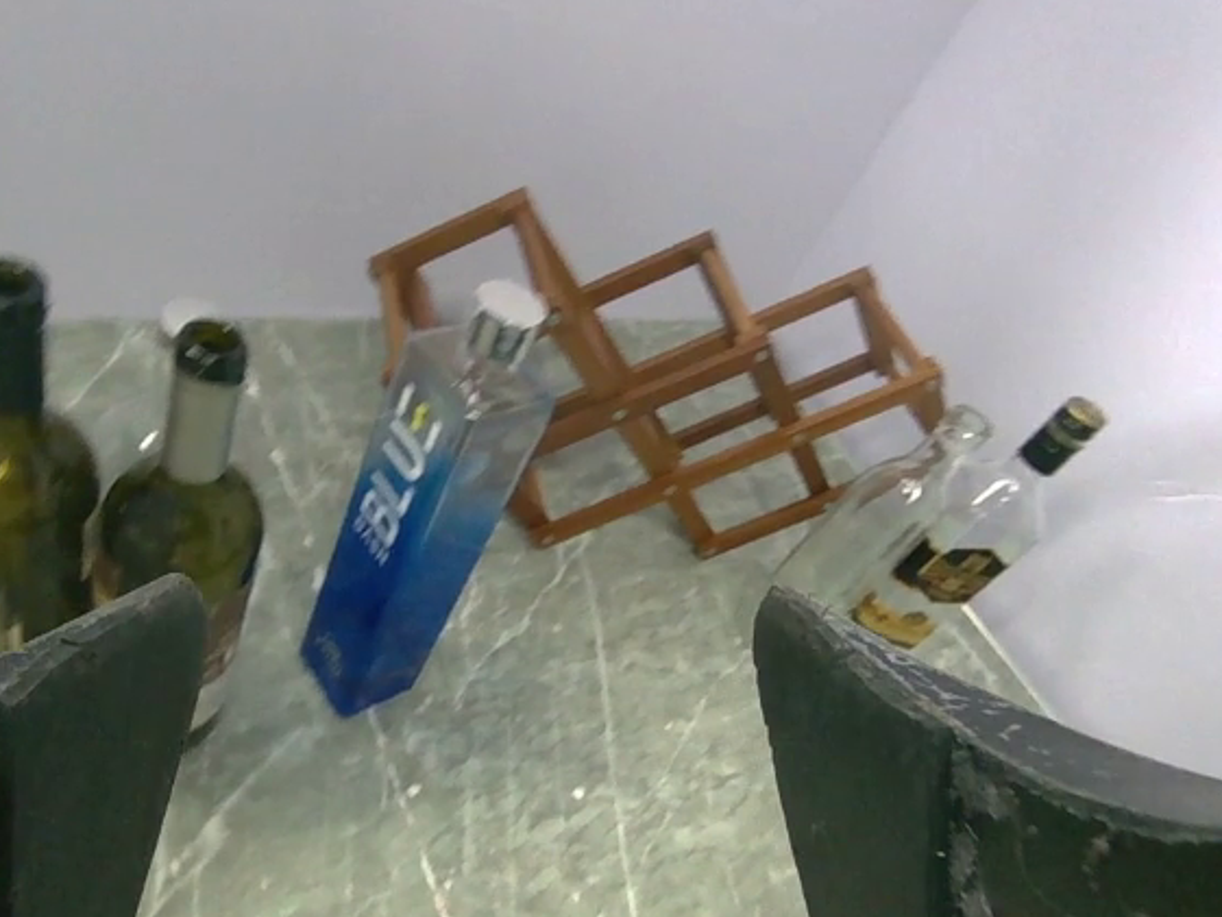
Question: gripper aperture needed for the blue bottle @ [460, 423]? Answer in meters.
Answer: 0.077 m

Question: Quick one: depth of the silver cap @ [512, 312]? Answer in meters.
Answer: 0.414 m

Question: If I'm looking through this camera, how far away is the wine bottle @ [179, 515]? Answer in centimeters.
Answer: 40.9 cm

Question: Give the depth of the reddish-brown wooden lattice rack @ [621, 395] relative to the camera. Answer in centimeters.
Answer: 65.4 cm

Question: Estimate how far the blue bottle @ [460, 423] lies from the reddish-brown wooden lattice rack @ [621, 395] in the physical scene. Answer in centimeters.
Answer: 25.0 cm

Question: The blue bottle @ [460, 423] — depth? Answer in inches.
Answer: 16.8 in

